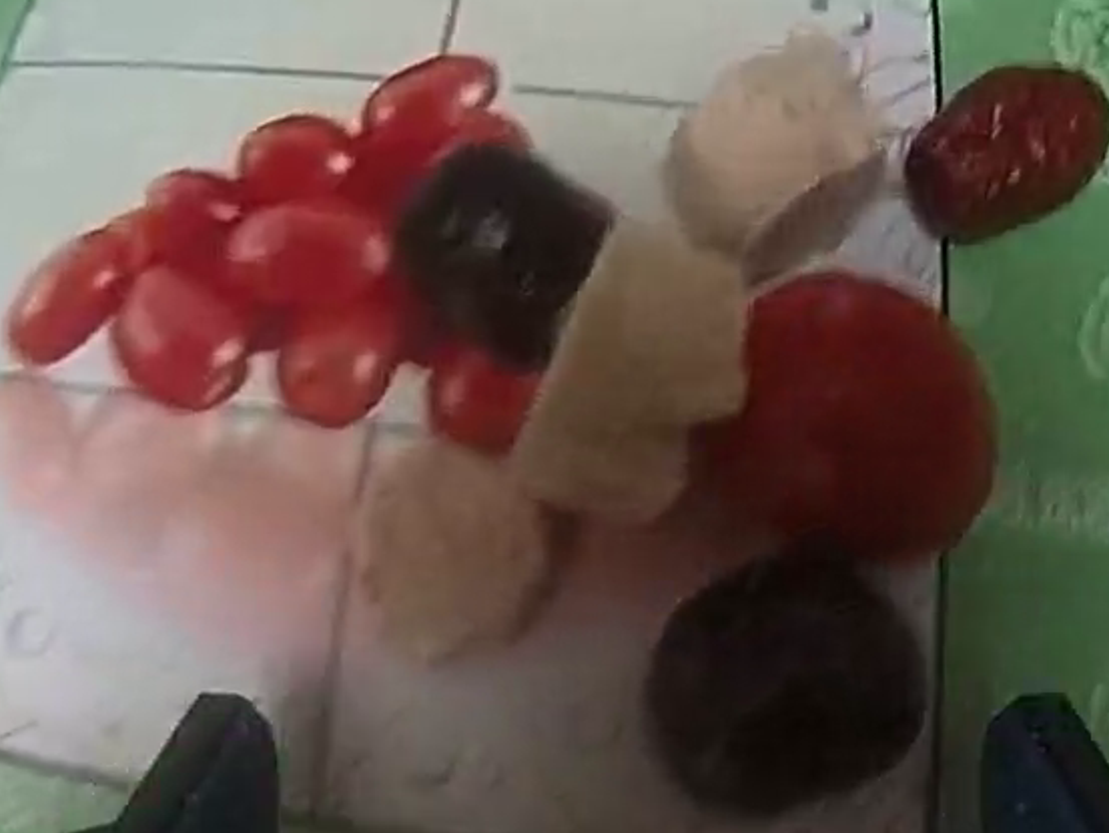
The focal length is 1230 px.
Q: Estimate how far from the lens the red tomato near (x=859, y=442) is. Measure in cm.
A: About 11.9 centimeters.
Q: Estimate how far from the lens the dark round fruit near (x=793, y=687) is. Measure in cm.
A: About 11.4 centimeters.
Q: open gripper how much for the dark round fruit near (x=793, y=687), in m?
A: About 0.027 meters.
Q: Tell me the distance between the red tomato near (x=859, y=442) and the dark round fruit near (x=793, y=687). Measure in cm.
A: About 2.5 centimeters.
